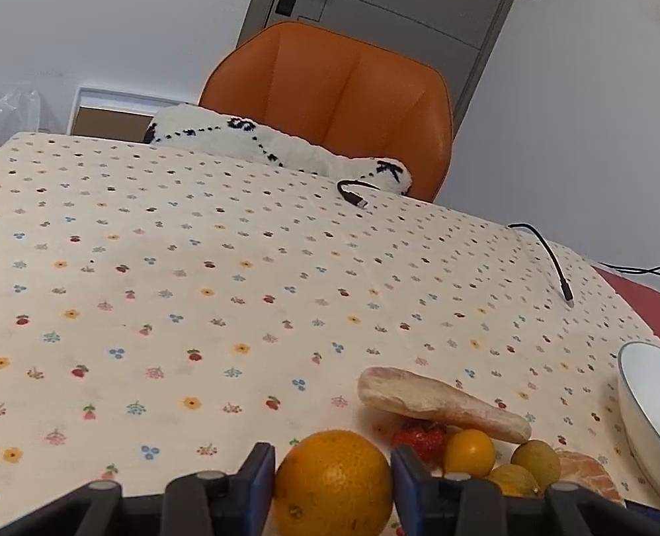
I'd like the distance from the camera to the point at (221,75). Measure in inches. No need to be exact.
34 inches.
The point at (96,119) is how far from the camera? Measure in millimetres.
The camera is 1440 millimetres from the point at (96,119).
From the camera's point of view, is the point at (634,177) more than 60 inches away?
no
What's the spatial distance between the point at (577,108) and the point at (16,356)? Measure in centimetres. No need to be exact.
149 centimetres
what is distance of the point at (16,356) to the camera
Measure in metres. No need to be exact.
Roughly 0.19 metres.
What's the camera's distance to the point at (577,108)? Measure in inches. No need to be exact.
Around 50 inches.
